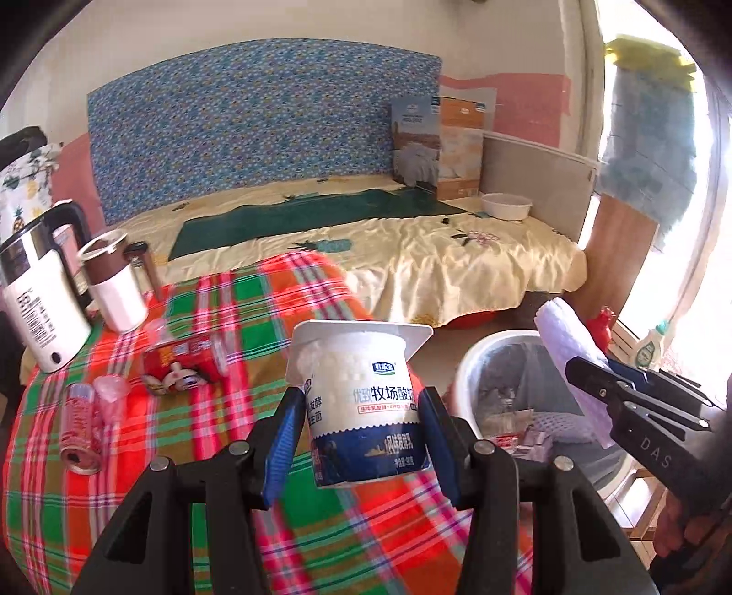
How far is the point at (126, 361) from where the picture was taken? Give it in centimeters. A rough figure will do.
About 26 centimeters.

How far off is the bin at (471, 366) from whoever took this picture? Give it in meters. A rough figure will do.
About 0.29 meters.

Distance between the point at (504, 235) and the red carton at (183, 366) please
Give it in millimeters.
About 955 millimeters.

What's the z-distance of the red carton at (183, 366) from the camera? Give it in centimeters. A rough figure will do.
About 22 centimeters.

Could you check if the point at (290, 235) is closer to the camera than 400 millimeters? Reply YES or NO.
NO.

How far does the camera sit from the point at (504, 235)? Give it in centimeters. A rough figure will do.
About 84 centimeters.

